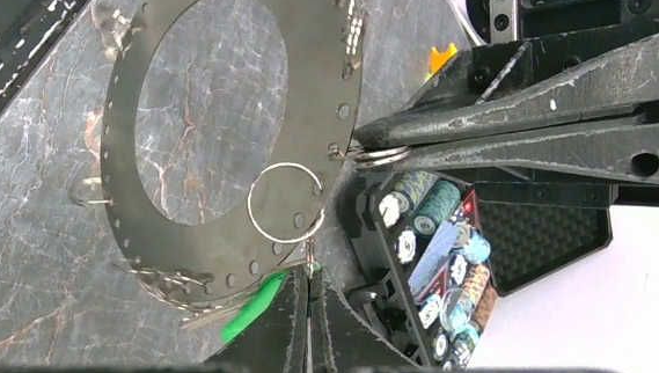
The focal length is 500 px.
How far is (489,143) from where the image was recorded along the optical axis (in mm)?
137

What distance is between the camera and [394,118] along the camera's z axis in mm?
142

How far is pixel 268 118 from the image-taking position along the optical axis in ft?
1.574

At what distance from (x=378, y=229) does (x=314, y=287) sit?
39.9 cm

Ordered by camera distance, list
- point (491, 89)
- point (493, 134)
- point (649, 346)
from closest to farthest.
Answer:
1. point (493, 134)
2. point (491, 89)
3. point (649, 346)

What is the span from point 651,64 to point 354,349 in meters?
0.116

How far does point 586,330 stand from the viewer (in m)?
0.734

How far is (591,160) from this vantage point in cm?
14.2

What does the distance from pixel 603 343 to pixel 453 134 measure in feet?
2.364

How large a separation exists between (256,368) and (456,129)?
0.087m

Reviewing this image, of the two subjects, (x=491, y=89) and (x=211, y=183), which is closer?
(x=491, y=89)

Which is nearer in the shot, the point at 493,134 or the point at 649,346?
the point at 493,134

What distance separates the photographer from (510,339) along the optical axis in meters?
0.786

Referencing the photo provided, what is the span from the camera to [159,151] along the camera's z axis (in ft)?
1.276

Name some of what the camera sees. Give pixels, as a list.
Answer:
- keyring [286, 202]
- key [254, 305]

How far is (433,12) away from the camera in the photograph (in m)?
0.721

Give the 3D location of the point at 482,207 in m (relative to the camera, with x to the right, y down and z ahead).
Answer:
(0.221, 0.032, 0.732)

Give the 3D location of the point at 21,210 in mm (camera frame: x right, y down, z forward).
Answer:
(-197, 15, 311)
